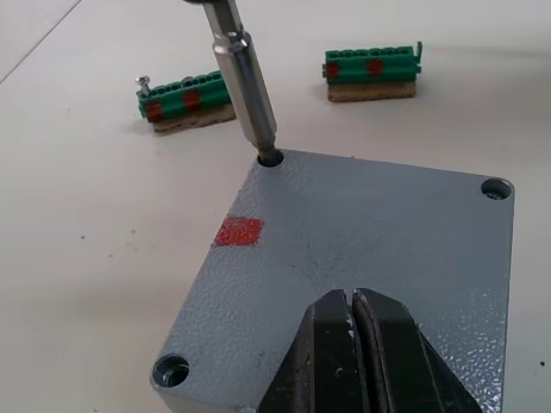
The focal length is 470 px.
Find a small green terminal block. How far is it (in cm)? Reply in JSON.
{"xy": [374, 73], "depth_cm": 22.3}
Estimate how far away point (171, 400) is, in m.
0.094
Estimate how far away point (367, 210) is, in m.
0.118
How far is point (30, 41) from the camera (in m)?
0.277
